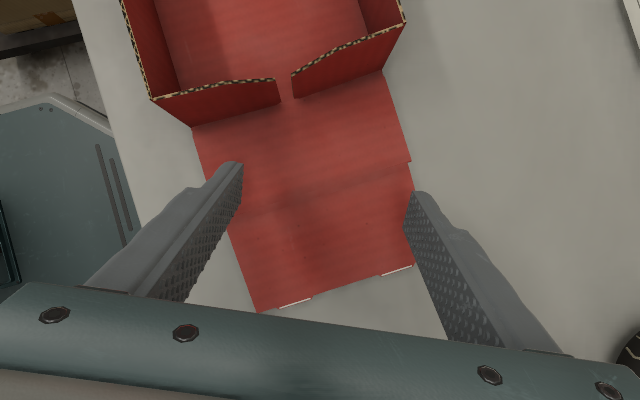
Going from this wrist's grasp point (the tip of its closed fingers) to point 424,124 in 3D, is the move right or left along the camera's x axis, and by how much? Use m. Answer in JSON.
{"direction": "right", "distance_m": 0.067}

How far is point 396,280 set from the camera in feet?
0.808

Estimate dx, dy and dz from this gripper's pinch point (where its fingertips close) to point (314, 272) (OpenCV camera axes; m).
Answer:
(-0.007, 0.050, 0.035)

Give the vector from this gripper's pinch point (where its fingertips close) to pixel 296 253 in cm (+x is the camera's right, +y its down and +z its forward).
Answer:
(-1.8, 3.7, 3.5)

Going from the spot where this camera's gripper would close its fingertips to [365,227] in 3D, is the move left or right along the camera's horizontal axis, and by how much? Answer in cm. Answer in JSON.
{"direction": "right", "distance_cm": 2.7}

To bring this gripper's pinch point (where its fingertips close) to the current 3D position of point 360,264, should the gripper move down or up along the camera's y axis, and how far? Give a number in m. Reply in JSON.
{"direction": "down", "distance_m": 0.044}

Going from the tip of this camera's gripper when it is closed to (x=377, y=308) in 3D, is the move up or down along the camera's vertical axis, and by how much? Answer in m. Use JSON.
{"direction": "down", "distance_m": 0.074}

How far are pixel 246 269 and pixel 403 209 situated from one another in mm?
111

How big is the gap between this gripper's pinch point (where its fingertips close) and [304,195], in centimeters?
3.9

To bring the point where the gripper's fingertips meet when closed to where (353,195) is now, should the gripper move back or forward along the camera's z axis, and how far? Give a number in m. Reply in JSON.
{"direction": "forward", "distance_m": 0.037}

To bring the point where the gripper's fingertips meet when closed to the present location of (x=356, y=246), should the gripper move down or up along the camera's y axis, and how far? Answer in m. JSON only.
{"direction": "down", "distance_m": 0.033}

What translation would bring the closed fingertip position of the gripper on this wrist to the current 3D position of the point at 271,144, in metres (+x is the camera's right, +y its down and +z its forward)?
(-0.035, -0.035, 0.037)

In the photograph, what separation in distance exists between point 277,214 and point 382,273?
79 millimetres

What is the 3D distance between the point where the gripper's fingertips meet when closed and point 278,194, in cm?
4.7

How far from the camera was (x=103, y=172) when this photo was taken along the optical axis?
2.718 ft

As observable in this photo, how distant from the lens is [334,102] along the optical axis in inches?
9.73

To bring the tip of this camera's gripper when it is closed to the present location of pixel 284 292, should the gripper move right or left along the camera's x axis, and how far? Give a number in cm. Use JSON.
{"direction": "left", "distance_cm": 2.6}

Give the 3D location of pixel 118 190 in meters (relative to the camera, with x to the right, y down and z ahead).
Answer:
(-0.450, -0.021, 0.828)

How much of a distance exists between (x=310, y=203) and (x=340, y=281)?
5.5cm

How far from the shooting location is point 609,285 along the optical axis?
0.249 m
